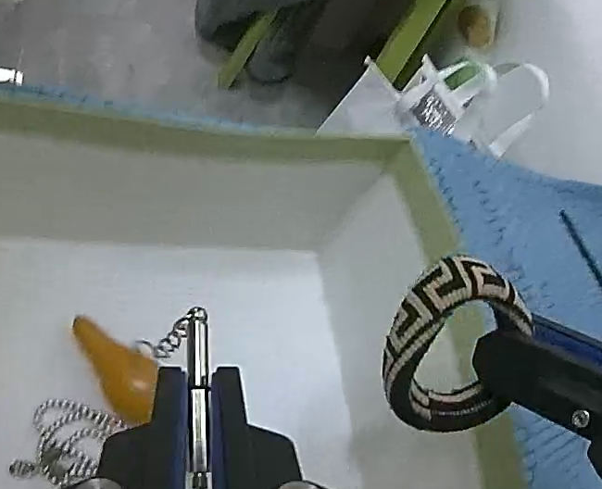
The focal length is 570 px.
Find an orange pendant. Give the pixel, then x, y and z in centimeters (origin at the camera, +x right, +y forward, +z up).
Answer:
(114, 362), at (-8.0, 23.5, -5.2)

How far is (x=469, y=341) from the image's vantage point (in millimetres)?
223

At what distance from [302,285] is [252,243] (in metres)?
0.038

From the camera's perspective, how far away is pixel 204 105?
96.6cm

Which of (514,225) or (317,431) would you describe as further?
(514,225)

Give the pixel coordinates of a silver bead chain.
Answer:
(58, 438)

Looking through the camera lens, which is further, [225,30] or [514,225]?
[225,30]

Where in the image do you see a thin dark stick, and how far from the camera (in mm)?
(595,275), 509 mm

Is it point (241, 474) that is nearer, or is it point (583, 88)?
point (241, 474)

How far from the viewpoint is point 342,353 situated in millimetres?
305

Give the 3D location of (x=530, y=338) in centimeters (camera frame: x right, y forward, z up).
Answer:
(6.4, 14.6, -2.5)

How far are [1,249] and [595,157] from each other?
0.802 metres

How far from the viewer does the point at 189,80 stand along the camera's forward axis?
0.984 meters

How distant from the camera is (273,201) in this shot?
27.1 cm

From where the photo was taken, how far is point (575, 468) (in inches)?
14.16

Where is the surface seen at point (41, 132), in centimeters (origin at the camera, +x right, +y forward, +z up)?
(-9.6, 19.5, 4.2)

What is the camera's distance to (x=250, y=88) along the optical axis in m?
1.036

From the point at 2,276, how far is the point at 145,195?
0.273 ft

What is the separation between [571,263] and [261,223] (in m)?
0.345

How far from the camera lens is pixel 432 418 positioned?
0.151m
